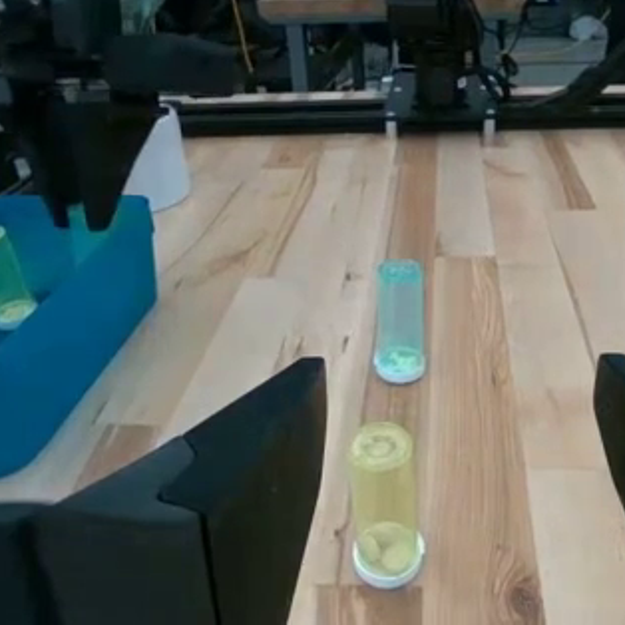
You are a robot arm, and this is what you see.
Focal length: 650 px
Prompt: Jaw opening for the pale yellow bottle @ (389, 546)? (in mm) Reply in plain English.
Response: 23 mm or so.

Prompt: Depth of the pale yellow bottle @ (389, 546) from the viewer? (in mm) Reply in plain English.
Response: I'd estimate 237 mm.

